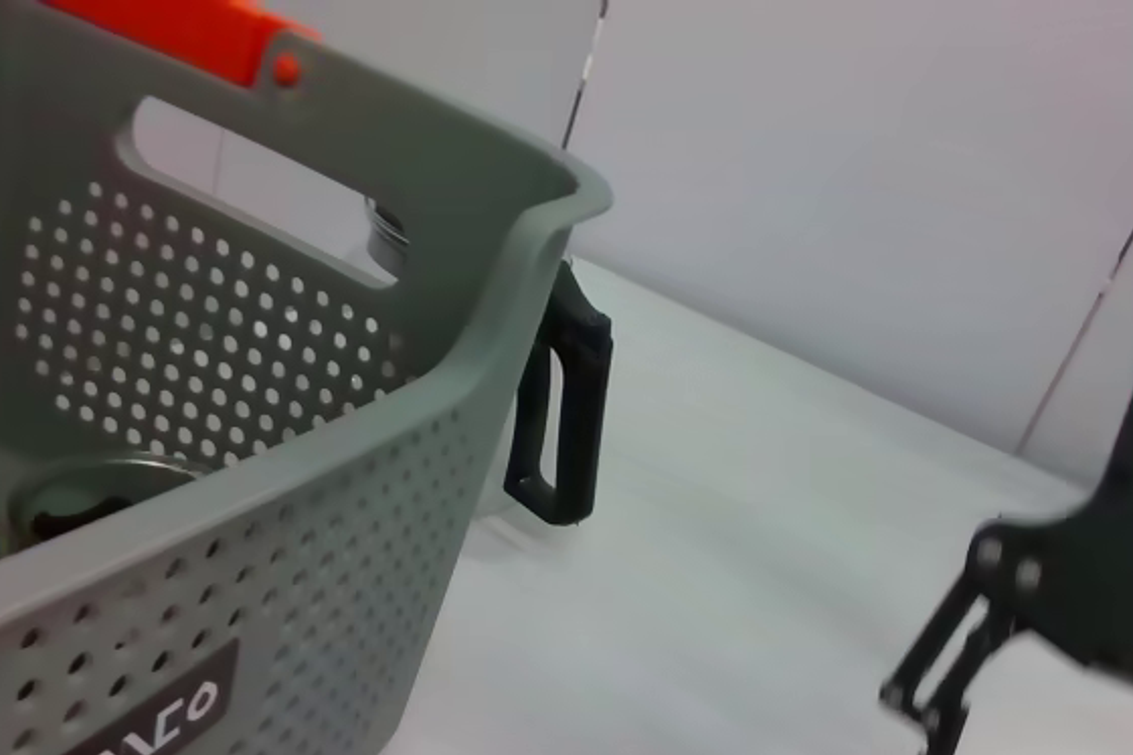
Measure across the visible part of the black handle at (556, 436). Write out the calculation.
True size: about 10.3 cm
Edges: (546, 522), (576, 281)
Size in pixels = sqrt((576 - 546)^2 + (522 - 281)^2) = 243 px
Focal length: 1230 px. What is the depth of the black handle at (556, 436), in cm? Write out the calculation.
Distance = focal length * true size / size in pixels = 1230 * 10.3 / 243 = 52.1 cm
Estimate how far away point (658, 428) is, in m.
0.707
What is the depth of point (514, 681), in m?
0.456
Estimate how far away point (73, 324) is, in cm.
43.8
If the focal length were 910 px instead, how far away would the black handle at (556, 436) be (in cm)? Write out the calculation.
Distance = focal length * true size / size in pixels = 910 * 10.3 / 243 = 38.6 cm
